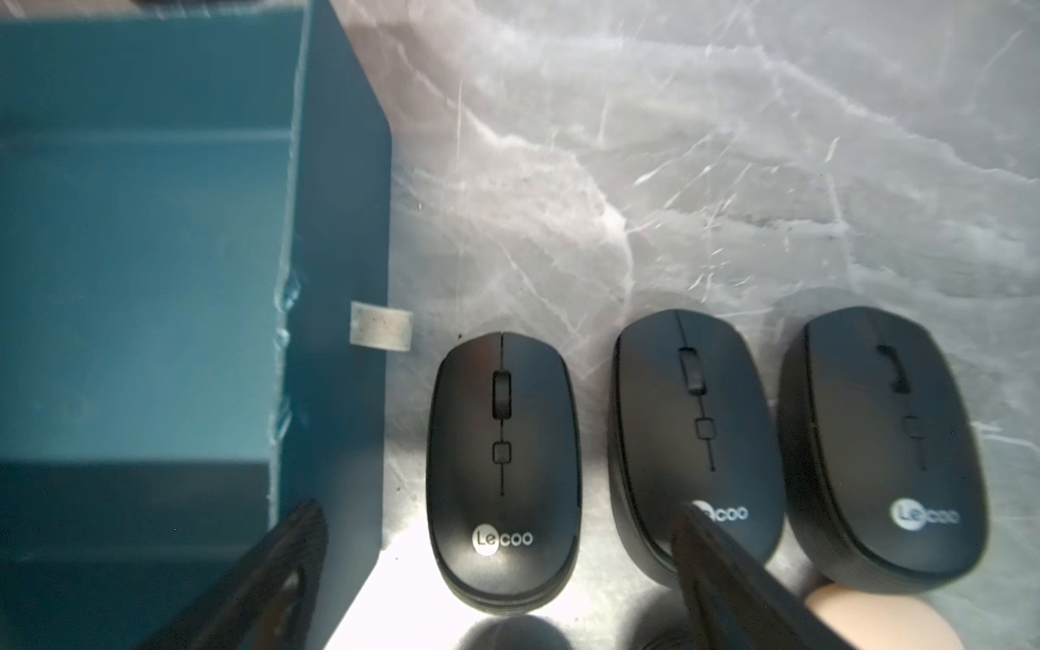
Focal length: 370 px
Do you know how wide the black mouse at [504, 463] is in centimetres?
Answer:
approximately 5.6 cm
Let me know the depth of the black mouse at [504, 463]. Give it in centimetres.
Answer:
approximately 13.2 cm
